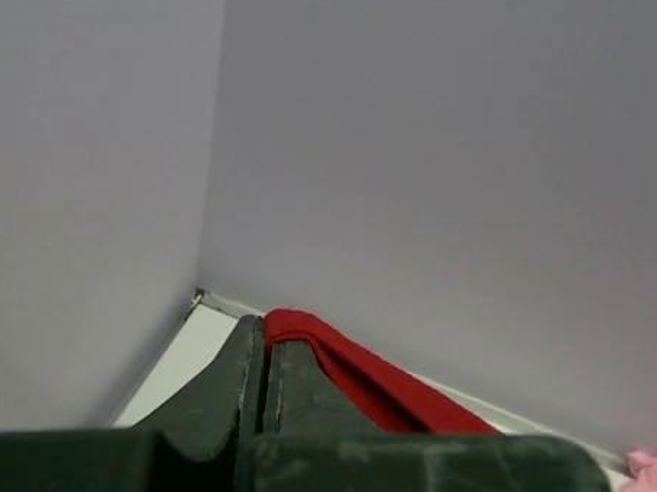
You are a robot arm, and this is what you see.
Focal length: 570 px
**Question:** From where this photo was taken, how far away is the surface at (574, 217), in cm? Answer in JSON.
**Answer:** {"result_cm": 71.1}

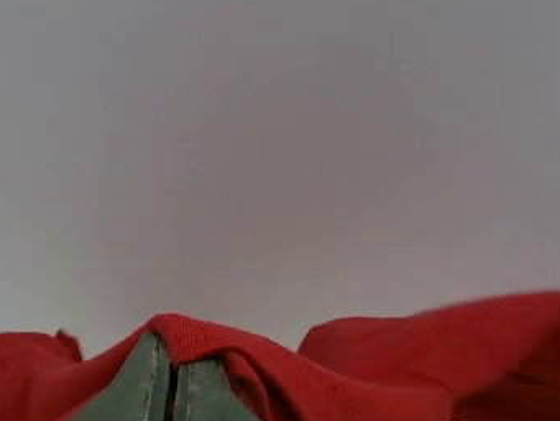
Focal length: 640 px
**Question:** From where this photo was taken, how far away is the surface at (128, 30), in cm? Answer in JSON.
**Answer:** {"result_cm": 58.8}

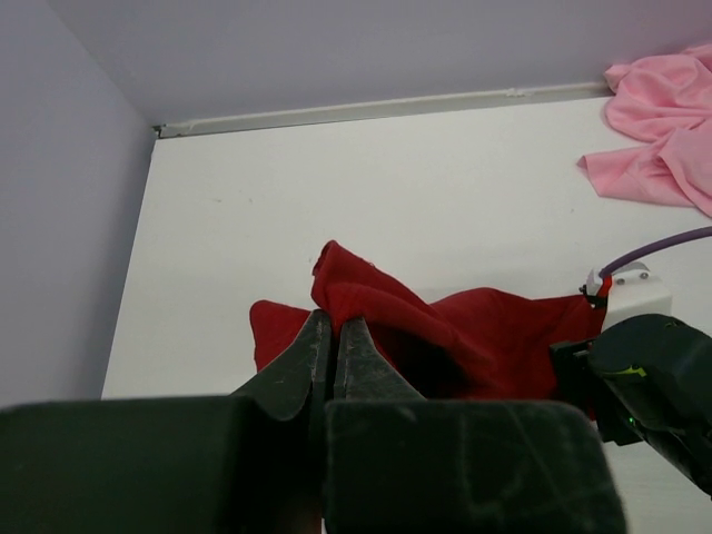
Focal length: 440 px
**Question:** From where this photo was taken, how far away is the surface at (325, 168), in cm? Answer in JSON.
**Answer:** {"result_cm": 66.7}

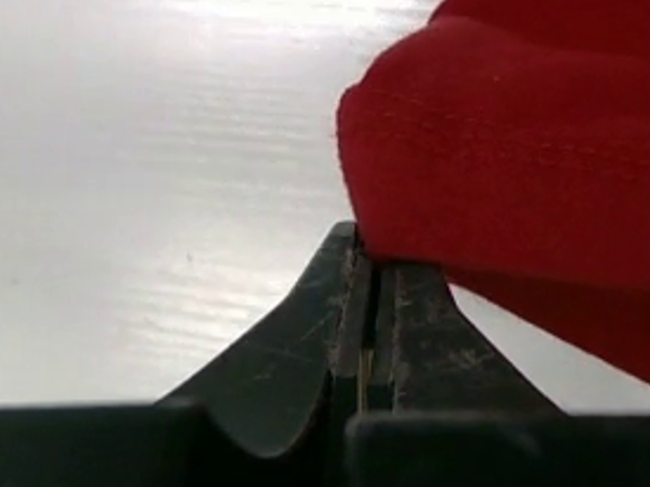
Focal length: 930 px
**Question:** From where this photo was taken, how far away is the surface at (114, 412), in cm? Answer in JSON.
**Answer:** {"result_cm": 3.8}

